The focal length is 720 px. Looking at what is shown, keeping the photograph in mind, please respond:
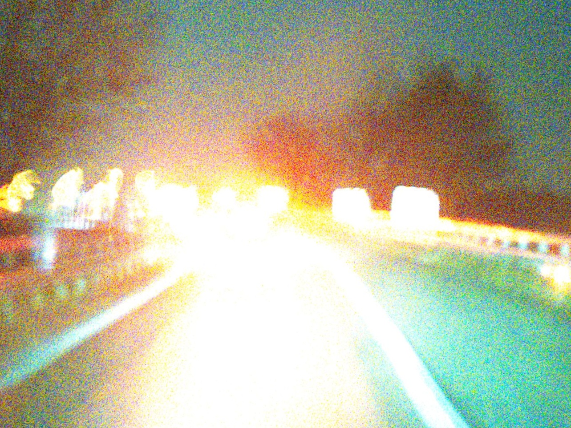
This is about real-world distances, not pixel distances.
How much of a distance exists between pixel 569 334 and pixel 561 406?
12.3ft

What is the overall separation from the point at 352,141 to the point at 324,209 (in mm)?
3987

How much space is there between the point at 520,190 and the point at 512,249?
3448 centimetres

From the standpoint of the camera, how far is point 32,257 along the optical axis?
38.7ft

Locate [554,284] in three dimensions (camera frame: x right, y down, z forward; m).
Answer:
(5.33, 1.34, 13.89)

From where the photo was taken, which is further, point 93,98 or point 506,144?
point 506,144

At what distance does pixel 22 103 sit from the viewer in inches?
1019

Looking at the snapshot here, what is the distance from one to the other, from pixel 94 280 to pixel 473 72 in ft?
91.9

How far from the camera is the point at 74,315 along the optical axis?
1110 cm

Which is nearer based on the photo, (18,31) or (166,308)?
(166,308)

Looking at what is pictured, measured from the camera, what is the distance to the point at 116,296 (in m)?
13.2

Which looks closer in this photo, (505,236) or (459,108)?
(505,236)

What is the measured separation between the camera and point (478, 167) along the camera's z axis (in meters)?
37.2

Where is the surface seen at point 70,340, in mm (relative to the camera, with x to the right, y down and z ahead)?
(-2638, 1486, 9078)

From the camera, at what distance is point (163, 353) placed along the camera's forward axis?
8.03m

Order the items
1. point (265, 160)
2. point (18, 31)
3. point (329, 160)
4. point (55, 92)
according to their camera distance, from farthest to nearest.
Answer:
point (265, 160)
point (329, 160)
point (55, 92)
point (18, 31)

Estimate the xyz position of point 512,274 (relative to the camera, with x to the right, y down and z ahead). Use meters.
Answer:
(5.28, 1.35, 16.40)

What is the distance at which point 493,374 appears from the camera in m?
7.00

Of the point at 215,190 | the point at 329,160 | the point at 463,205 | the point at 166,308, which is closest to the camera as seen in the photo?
the point at 166,308

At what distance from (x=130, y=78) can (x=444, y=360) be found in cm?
2081

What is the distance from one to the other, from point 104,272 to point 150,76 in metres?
10.5

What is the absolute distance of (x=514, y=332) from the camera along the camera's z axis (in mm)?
9494

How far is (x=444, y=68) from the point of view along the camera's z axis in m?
39.4
